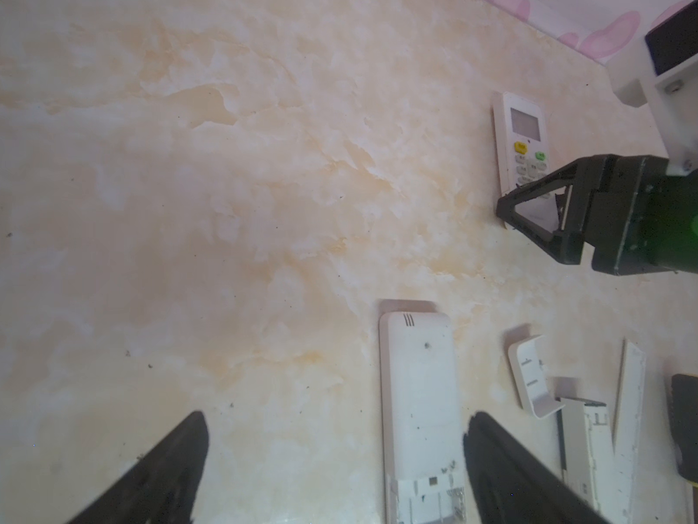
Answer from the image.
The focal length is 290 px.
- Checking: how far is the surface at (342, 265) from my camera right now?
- 0.21 metres.
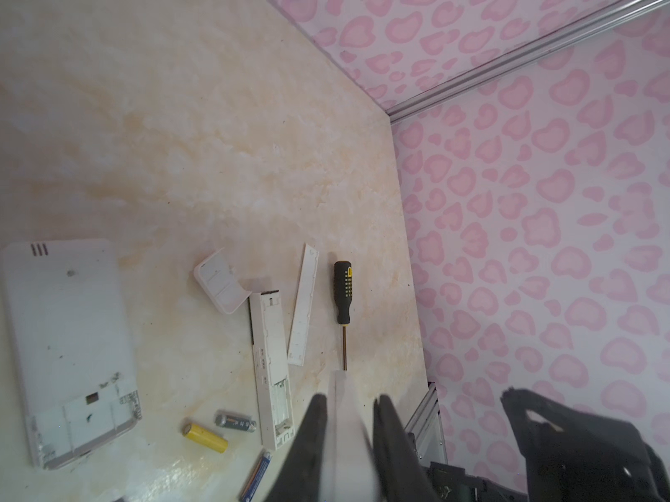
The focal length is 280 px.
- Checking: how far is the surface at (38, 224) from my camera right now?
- 0.19 metres.
